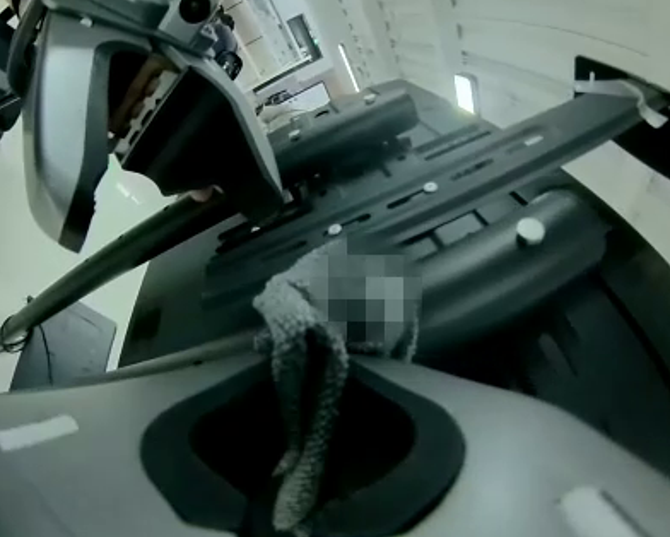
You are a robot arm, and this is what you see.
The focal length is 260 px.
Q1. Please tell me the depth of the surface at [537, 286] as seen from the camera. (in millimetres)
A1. 104 millimetres

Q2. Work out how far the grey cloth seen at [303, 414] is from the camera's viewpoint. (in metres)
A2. 0.092 metres

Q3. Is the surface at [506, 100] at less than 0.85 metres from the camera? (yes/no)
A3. no

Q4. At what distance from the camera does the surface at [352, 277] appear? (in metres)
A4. 0.113 metres

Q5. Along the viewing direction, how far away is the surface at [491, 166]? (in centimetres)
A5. 19.2 centimetres

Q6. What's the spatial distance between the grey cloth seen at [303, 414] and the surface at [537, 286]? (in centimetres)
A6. 11.1 centimetres

